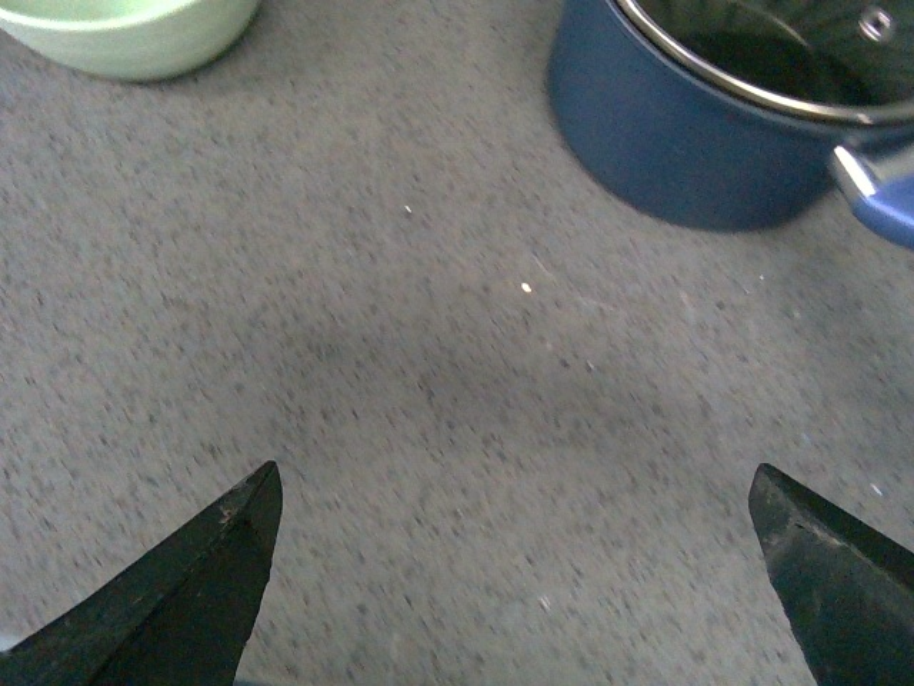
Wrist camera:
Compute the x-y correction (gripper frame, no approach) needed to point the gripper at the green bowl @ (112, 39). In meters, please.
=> Left: 0.145 meters, up: 0.065 meters.
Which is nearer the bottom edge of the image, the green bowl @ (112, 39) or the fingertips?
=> The fingertips.
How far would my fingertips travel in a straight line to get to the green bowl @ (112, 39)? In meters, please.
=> Roughly 0.239 meters.
